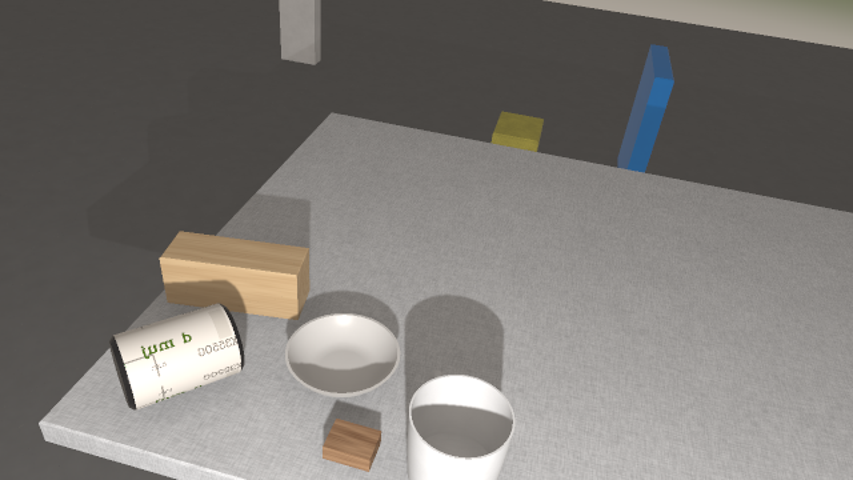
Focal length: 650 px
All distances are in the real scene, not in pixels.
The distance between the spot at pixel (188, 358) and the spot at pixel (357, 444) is 7.0 in.
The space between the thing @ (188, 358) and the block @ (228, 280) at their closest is 1.9 in.
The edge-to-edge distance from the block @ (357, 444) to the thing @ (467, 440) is 1.2 in.
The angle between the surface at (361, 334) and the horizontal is 44°.
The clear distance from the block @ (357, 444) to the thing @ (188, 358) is 4.4 in.
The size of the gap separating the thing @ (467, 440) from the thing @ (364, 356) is 1.7 in.
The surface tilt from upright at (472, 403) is 3°.
